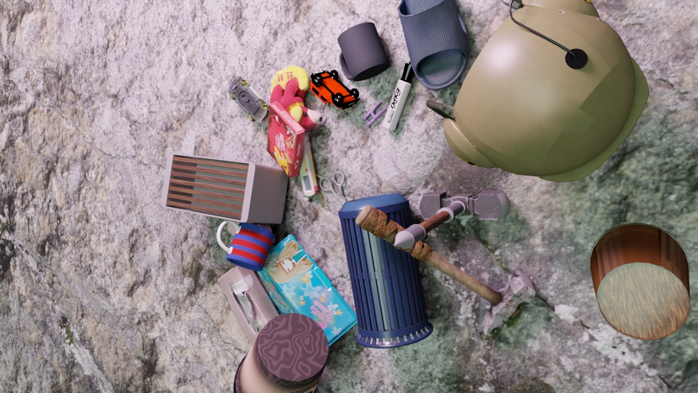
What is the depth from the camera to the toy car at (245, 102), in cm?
103.9
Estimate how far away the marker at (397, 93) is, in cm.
88.8
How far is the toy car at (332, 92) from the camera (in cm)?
93.3
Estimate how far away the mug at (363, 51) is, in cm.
89.7
